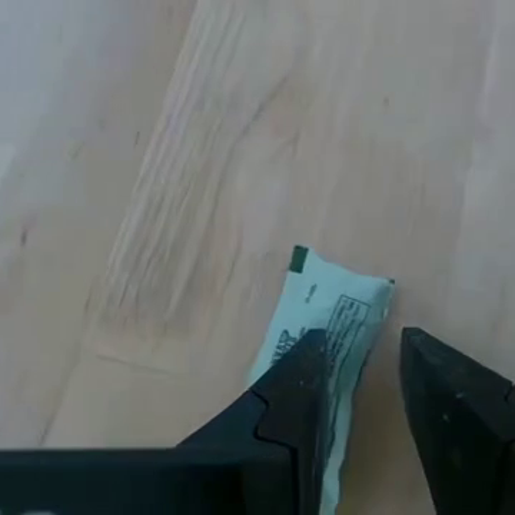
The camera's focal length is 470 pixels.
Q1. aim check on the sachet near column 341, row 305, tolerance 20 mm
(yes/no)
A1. yes

